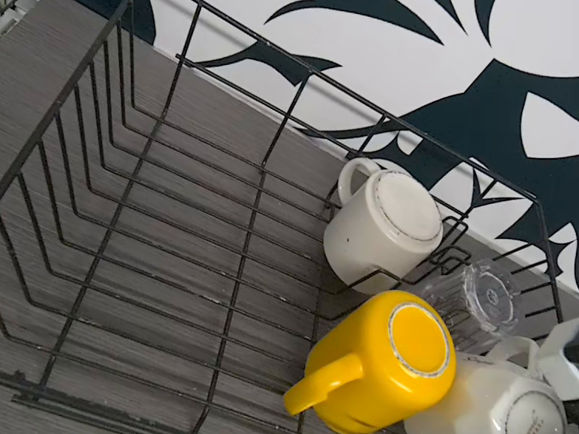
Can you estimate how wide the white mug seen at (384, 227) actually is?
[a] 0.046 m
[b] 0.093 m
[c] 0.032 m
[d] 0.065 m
b

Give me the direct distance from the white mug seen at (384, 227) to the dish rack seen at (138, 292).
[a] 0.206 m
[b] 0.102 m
a

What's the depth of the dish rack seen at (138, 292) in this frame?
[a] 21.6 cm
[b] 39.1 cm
b

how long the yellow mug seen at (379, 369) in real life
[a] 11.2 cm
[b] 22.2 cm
a

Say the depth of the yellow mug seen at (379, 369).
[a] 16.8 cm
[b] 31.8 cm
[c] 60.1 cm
b

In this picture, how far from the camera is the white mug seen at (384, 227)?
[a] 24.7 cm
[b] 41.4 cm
b

